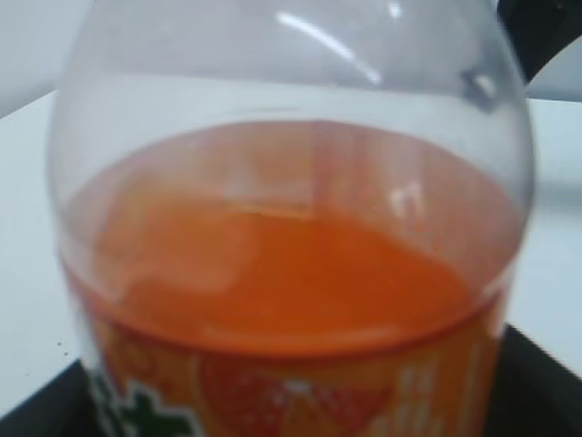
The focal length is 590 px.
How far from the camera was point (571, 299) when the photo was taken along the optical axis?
0.303m

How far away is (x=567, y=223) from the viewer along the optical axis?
369 mm

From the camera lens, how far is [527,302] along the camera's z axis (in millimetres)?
302

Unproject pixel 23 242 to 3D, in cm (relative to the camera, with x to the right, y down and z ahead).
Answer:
(-15.1, 1.3, 33.9)

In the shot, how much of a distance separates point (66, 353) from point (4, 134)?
0.900 feet

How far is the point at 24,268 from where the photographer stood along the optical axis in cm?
31.6

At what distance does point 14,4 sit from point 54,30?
0.185ft

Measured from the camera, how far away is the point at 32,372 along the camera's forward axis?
25.3 cm

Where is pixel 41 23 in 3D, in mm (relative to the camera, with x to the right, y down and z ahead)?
(-259, -203, 612)

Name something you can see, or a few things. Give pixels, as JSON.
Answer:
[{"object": "bottle", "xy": [286, 284]}]

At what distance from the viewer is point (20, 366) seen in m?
0.255

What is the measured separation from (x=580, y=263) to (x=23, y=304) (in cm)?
29.5

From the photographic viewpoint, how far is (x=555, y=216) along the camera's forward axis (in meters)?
0.376

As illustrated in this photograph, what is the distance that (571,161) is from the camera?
1.465 feet
